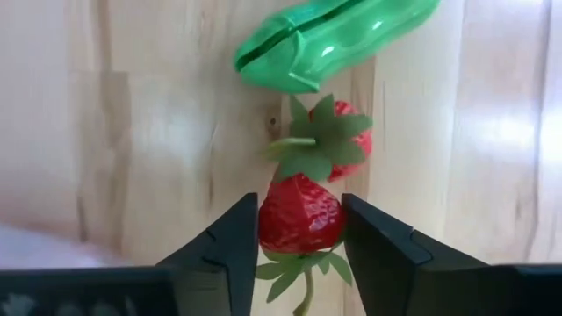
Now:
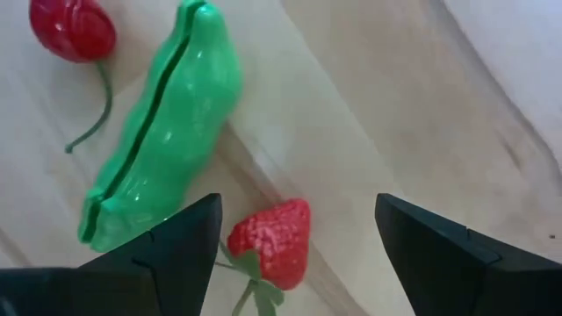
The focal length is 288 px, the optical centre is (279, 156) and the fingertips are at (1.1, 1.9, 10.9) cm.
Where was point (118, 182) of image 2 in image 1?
[310, 28]
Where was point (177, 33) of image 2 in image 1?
out of view
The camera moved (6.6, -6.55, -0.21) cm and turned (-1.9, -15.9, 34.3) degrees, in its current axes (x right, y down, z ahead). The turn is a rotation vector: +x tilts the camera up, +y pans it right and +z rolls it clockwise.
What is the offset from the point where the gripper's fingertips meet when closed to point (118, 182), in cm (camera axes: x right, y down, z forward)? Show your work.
Same point in image 1: (310, 28)
Lens distortion: small
Without the rotation = (310, 28) rotated by (1.9, 15.9, -34.3) degrees = (304, -6)
Disparity in y = -6 - 182 = -188 px
Pixels from centre = -6 - 156 = -162 px
Depth = (focal length * move down - pixels from centre * move ahead) / disparity = (288 * (-6.55) - (-162) * (-0.21)) / (-188) = (-1886.4 - 34.02) / (-188) = -1920.42 / (-188) = 10.2 cm
Right of the camera = (x - centre x) * depth / focal length = (118 - 279) * 10.2 / 288 = -5.7 cm
Down from the camera = (y - centre y) * depth / focal length = (182 - 156) * 10.2 / 288 = 0.9 cm
Offset = (right, down, depth) - fingertips = (-5.7, 0.9, 10.2) - (1.1, 1.9, 10.9) = (-6.8, -1.0, -0.7) cm
Between the fingers? no
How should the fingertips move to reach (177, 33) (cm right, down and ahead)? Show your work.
Same point in image 1: out of view, so can't triangulate
Depth ≈ 9.2 cm
Right of the camera = (x - centre x) * depth / focal length = (177 - 279) * 9.2 / 288 = -3.3 cm
Down from the camera = (y - centre y) * depth / focal length = (33 - 156) * 9.2 / 288 = -3.9 cm
Offset = (right, down, depth) - fingertips = (-3.3, -3.9, 9.2) - (1.1, 1.9, 10.9) = (-4.4, -5.8, -1.7) cm
Between the fingers? no
